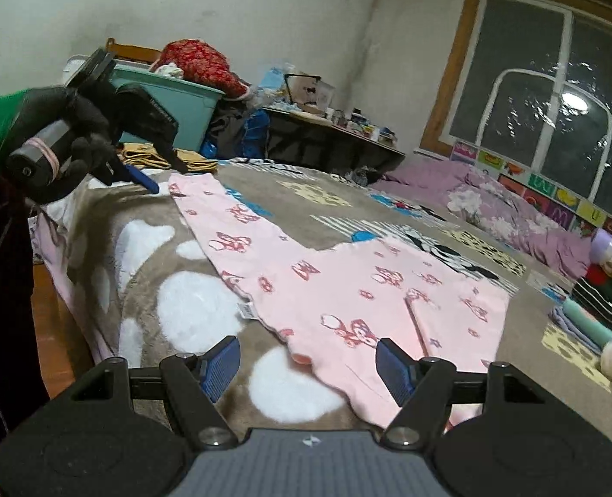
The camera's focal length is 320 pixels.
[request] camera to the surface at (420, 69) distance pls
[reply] 188 cm
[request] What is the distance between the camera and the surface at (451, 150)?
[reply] 179 cm
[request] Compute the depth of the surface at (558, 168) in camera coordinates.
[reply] 135 cm
